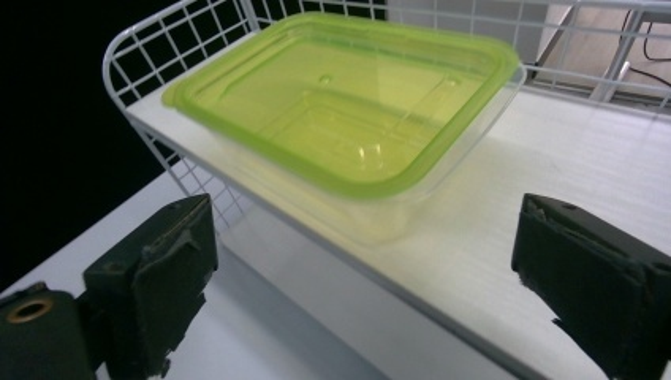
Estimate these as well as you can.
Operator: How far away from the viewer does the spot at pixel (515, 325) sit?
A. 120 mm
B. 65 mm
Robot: A
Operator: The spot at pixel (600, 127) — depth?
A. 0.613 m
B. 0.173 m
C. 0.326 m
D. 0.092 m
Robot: B
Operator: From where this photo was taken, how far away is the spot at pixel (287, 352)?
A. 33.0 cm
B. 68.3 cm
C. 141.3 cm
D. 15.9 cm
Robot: A
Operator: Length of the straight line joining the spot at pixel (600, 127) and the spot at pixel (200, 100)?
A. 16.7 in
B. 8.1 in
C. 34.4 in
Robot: B
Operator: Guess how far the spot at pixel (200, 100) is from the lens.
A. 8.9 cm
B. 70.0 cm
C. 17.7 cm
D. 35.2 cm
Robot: C
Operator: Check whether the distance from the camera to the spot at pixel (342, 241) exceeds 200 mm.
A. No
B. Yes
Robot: A
